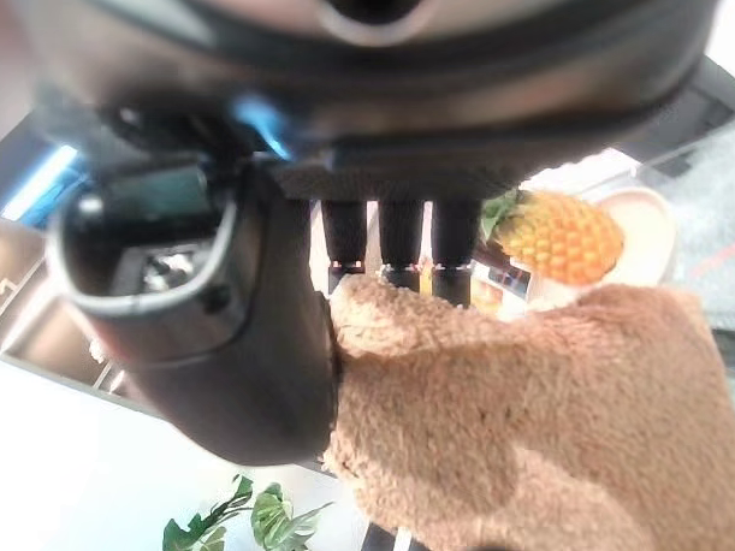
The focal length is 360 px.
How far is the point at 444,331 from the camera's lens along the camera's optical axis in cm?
9.6

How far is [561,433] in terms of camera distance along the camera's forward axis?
0.09m

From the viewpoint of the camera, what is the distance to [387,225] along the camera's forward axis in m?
0.14

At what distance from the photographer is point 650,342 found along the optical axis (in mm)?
89

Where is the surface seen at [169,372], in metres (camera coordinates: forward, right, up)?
(0.065, -0.036, -0.018)

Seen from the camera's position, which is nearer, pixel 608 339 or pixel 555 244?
pixel 608 339

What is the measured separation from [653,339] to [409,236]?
8.2 cm

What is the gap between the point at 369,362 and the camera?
0.311 ft

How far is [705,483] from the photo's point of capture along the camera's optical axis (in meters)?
0.08

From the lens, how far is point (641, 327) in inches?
3.53

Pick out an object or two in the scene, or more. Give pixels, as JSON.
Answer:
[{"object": "cloth", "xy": [527, 433]}, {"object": "pineapple", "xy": [562, 235]}]

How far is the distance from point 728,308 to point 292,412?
39.8cm

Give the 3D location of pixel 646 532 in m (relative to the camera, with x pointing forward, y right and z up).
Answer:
(0.083, 0.066, -0.061)

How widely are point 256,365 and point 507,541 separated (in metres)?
0.08

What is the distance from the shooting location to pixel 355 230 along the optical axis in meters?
0.14

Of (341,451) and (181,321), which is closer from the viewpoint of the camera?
(181,321)

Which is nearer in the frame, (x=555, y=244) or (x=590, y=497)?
(x=590, y=497)

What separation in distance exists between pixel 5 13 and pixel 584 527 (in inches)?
11.06
